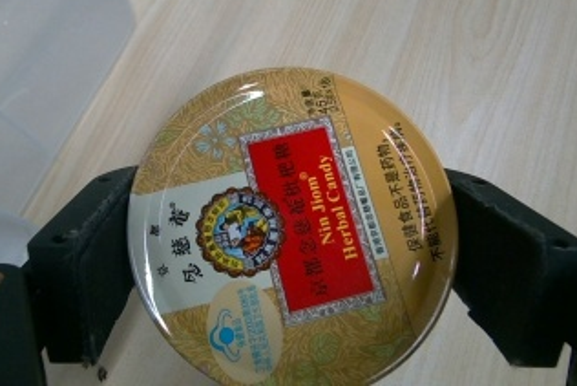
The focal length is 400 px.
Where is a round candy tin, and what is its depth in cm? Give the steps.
Location: (294, 222)
Opposite edges: (130, 225), (455, 225)
Apparent span = 455 - 130 = 325 px
Physical span ~ 6.6 cm
Distance from the camera = focal length * physical span / apparent span = 400 * 6.6 / 325 = 8.1 cm
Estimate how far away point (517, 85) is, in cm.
19.7
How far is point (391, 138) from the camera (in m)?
0.083
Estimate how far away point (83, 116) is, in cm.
18.3
